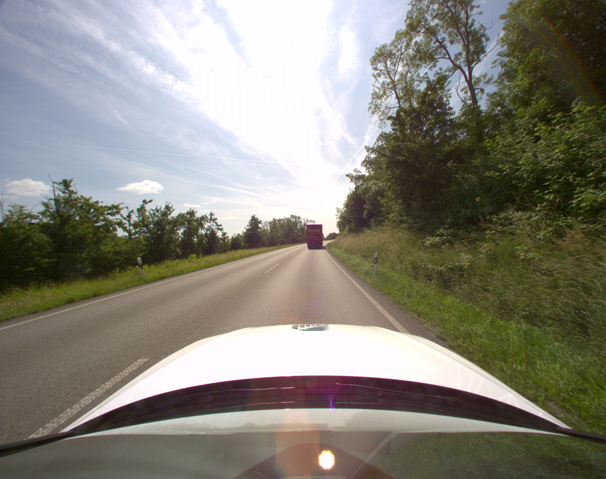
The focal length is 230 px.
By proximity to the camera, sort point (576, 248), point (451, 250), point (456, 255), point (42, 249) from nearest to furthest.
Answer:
point (576, 248) < point (456, 255) < point (451, 250) < point (42, 249)

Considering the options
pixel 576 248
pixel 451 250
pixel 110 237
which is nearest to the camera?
pixel 576 248

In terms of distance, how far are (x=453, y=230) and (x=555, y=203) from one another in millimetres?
3544

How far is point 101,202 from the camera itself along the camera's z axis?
23349 millimetres

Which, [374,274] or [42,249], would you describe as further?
[42,249]

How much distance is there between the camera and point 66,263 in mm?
16904

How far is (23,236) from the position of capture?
14887 millimetres

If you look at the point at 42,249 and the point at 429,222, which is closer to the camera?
the point at 429,222

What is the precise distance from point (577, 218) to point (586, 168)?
1.56 metres

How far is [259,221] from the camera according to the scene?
77425 mm

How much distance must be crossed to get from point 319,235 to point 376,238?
17.9 m

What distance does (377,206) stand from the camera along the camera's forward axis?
1129 inches

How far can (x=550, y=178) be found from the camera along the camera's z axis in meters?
6.40

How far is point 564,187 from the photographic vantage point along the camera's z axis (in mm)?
6562

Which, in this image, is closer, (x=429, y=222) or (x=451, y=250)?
(x=451, y=250)

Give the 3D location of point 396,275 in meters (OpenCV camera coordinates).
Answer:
(3.38, 1.40, 8.55)

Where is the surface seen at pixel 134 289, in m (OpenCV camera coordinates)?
(-6.06, 1.77, 7.95)

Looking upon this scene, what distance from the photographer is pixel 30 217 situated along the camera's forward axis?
1593 centimetres

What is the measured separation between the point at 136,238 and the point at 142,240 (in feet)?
7.45

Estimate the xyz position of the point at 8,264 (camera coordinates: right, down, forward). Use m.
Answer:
(-18.75, 1.63, 14.22)

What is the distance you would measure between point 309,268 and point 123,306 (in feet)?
26.0

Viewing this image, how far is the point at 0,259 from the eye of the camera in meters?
14.1

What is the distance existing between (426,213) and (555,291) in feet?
30.9
